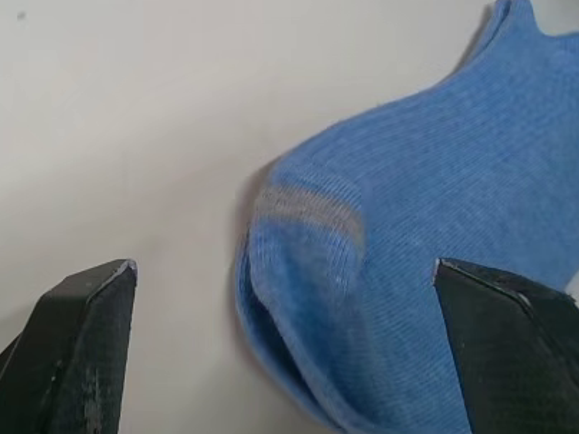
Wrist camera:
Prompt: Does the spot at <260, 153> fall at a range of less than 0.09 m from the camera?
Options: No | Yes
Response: No

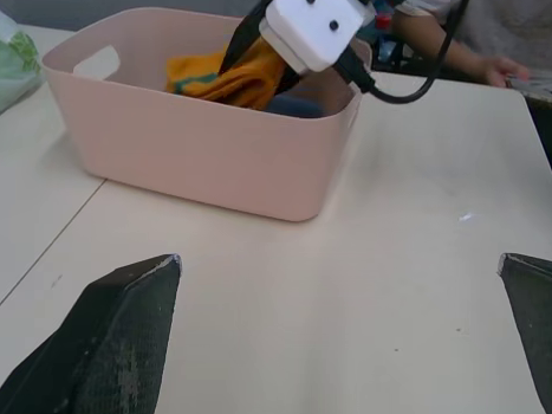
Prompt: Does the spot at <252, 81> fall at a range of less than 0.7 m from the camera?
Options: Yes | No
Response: Yes

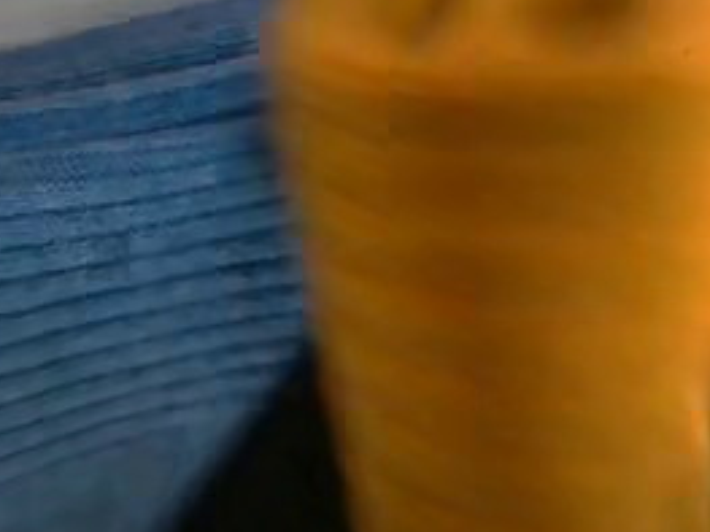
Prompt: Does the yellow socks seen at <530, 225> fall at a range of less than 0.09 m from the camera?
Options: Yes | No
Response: Yes

